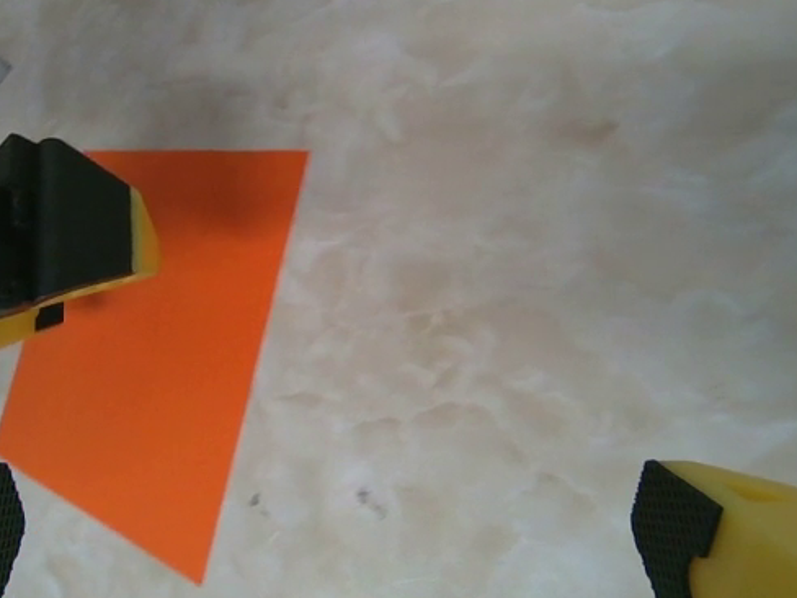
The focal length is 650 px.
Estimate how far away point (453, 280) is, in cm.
23.8
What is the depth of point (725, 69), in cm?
20.0
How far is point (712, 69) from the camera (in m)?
0.203
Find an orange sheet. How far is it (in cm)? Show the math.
Location: (123, 414)
Opposite edges: (97, 518), (188, 152)
Span in the image = √((188 − 97)² + (518 − 152)²) = 377 px
Actual span ≈ 19.4 cm
Depth = focal length × actual span ÷ span in the image = 650 × 19.4 ÷ 377 = 33.4 cm
